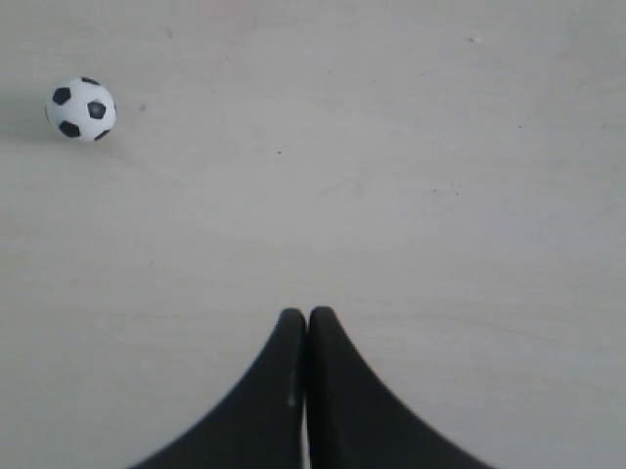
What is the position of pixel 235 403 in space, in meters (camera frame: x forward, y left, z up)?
(0.076, 0.012, -0.029)

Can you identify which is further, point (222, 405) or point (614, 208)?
point (614, 208)

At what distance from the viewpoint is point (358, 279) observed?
0.259 m

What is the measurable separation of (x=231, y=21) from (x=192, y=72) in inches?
1.68

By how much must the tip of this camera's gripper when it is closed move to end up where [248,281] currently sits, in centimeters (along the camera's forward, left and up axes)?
(14.1, 3.3, -0.4)

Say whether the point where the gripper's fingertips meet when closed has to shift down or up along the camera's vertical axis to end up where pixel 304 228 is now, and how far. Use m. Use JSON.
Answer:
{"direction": "up", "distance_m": 0.025}

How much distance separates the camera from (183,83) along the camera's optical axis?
0.971 feet

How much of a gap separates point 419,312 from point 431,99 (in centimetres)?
12.5

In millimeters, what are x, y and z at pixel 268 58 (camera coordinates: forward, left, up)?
(298, 27, 97)

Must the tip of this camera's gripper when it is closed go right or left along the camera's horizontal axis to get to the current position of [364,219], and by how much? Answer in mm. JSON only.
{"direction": "right", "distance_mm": 30}

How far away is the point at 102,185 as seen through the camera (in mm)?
280

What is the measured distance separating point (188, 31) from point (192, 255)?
144mm

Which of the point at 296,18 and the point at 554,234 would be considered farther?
the point at 296,18

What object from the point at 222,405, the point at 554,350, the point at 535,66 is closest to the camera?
the point at 222,405

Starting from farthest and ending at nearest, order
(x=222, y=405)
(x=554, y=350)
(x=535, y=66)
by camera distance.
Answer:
(x=535, y=66), (x=554, y=350), (x=222, y=405)

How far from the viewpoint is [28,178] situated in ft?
0.930

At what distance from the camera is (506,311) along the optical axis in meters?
0.252

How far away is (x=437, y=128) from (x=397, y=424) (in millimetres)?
234

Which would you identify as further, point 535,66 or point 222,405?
point 535,66

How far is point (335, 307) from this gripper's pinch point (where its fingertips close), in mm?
137

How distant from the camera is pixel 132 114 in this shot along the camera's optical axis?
292mm

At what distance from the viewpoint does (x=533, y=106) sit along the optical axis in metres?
0.282

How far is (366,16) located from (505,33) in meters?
0.085

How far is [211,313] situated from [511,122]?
0.200 metres

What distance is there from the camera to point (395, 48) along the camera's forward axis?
296 mm

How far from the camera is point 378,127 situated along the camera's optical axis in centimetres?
28.3

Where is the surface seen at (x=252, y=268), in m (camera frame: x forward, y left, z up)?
(0.263, 0.032, -0.029)
